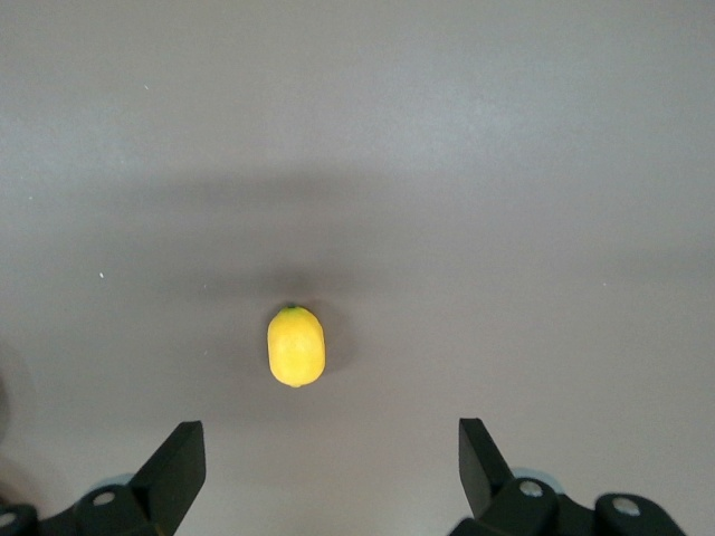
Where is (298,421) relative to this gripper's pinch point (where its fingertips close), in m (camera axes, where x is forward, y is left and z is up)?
(0.365, 0.065, -0.126)

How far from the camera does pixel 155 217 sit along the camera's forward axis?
1.530 ft

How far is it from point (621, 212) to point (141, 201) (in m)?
0.51

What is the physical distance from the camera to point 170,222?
467mm

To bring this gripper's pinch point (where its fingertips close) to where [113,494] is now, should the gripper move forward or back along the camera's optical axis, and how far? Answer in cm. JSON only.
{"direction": "back", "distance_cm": 5.9}

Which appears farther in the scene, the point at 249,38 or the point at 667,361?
the point at 667,361

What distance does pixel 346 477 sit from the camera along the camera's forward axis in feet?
1.80

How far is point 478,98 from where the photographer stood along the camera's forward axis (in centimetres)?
42.5

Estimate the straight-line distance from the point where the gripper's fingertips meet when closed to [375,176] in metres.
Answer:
0.33

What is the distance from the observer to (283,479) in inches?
21.71

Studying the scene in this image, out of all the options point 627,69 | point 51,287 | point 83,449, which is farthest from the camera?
point 83,449

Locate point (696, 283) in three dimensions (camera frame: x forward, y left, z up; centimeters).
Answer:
(46.7, -36.7, -1.5)

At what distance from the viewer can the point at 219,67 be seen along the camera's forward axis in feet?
1.39

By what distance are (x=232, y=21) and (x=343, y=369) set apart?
38.2 cm

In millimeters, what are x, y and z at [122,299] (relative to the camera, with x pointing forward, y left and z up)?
(493, 273, -35)

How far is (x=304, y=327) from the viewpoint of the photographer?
44.2 cm

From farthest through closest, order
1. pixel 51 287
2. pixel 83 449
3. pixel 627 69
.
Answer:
pixel 83 449, pixel 51 287, pixel 627 69

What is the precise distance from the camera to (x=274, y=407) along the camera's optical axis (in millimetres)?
524

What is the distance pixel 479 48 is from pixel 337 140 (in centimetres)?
16.2

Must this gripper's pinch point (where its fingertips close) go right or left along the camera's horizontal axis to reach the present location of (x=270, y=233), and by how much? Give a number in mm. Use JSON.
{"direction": "left", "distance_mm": 86}

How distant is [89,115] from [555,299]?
53.2cm

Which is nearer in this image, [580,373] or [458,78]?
[458,78]

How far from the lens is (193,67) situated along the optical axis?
42.5 centimetres

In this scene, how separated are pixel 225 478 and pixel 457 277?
39.1cm

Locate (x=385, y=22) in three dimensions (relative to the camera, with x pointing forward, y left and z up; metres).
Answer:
(0.409, -0.024, 0.235)

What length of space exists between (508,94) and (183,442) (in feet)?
1.37

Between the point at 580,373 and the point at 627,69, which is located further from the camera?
the point at 580,373
